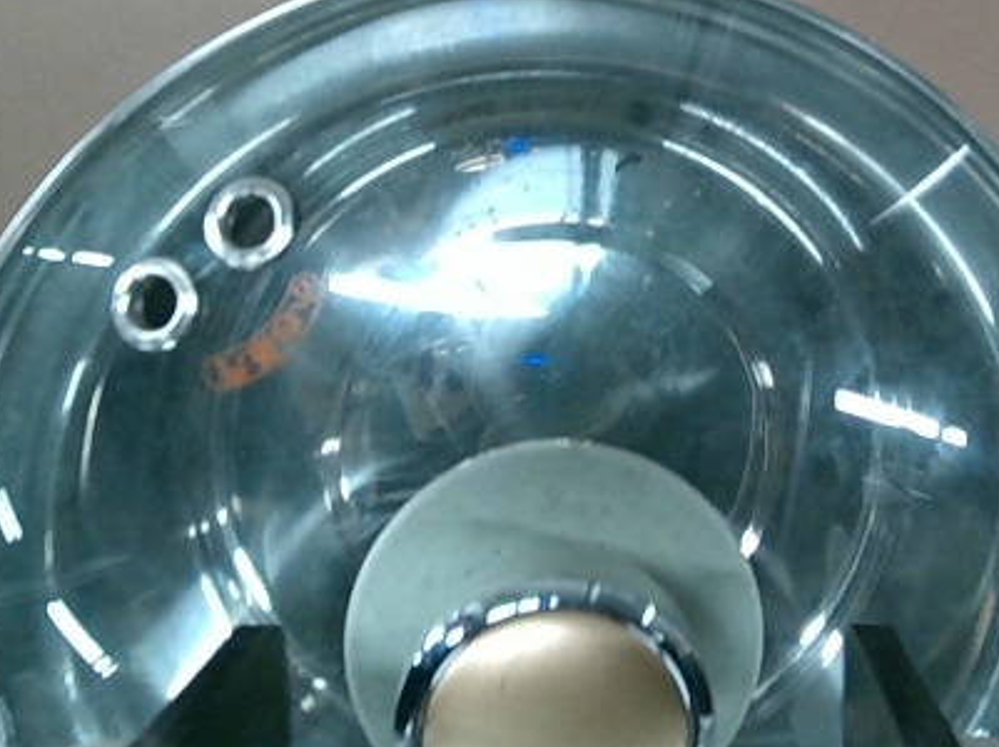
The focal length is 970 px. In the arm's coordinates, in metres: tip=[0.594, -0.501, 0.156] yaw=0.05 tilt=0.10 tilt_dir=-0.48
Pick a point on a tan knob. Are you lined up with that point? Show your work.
Tan knob: pixel (556, 725)
Going straight down, the gripper lands at: (567, 647)
Error right in the image ≈ -0.002 m
Error up in the image ≈ 0.006 m, ignoring height (the point only appears below the landing spot because of the viewpoint)
Image right, in the arm's axes = (cos(yaw), sin(yaw)) = (cos(0.05), sin(0.05)) = (0.999, 0.050)
Image up, in the arm's axes = (-sin(yaw), cos(yaw)) = (-0.050, 0.999)
Move = error right * image right + error up * image up = -0.002 * (0.999, 0.050) + 0.006 * (-0.050, 0.999) = (-0.002, 0.006) m
New position = tip + move = (0.594, -0.501) + (-0.002, 0.006) = (0.592, -0.495) m
Distance to move = sqrt((-0.002)^2 + 0.006^2) = 0.006 m
Lined up (within 0.02 m)? 0.006 < 0.02, so yes
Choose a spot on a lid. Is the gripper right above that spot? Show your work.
Lid: pixel (601, 202)
Going straight down, the gripper lands at: (567, 647)
Error right in the image ≈ 0.011 m
Error up in the image ≈ 0.073 m
Image right, in the arm's axes = (cos(yaw), sin(yaw)) = (cos(0.05), sin(0.05)) = (0.999, 0.050)
Image up, in the arm's axes = (-sin(yaw), cos(yaw)) = (-0.050, 0.999)
Move = error right * image right + error up * image up = 0.011 * (0.999, 0.050) + 0.073 * (-0.050, 0.999) = (0.007, 0.073) m
New position = tip + move = (0.594, -0.501) + (0.007, 0.073) = (0.601, -0.428) m
Distance to move = sqrt(0.007^2 + 0.073^2) = 0.073 m
Lined up (within 0.02 m)? 0.073 >= 0.02, so no
